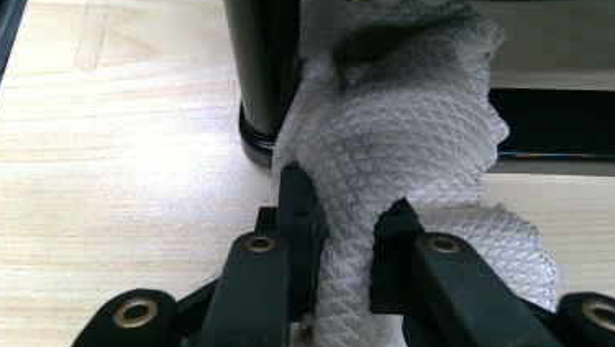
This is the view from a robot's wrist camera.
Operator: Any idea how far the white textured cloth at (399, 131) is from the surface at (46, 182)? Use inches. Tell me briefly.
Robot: Close to 4.7 inches.
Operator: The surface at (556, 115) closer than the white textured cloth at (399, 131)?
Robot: no
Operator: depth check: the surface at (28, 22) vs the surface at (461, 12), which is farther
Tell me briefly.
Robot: The farther one is the surface at (28, 22).
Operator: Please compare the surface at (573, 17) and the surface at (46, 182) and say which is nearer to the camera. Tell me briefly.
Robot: The surface at (46, 182) is closer to the camera.
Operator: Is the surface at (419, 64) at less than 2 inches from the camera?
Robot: no
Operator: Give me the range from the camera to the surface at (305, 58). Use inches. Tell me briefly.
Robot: 4.0 inches or so.
